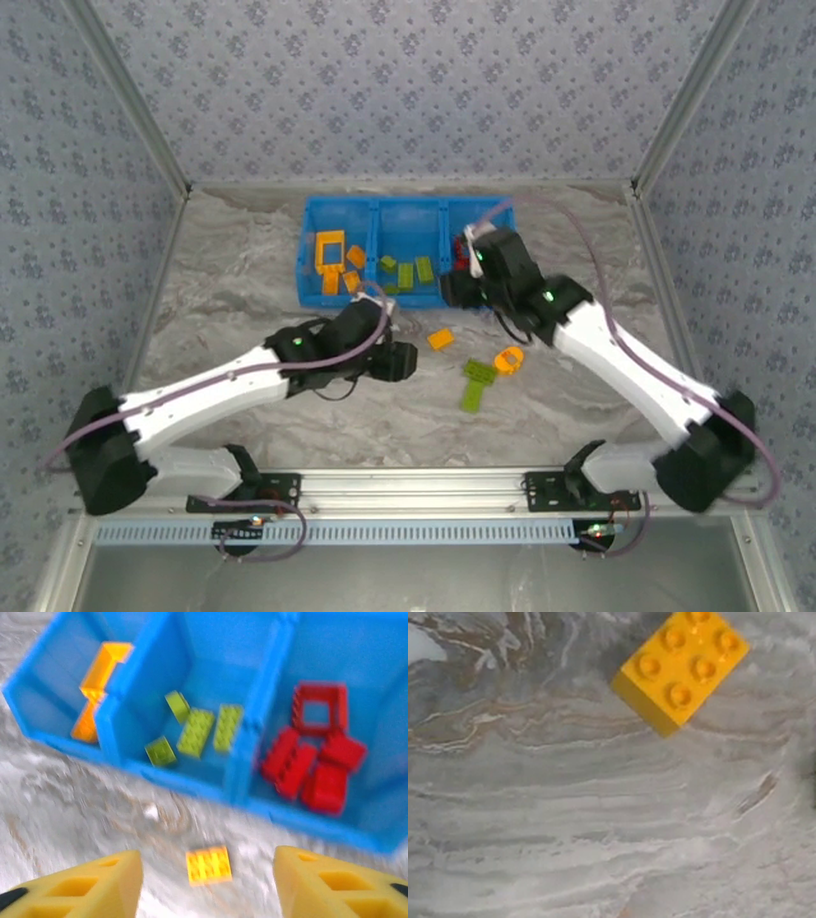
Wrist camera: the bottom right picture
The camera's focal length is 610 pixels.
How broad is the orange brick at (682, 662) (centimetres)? The orange brick at (682, 662): about 3.1 centimetres.
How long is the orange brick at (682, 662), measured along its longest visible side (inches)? Somewhere around 2.0 inches.
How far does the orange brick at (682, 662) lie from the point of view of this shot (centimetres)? Close to 23.5 centimetres.
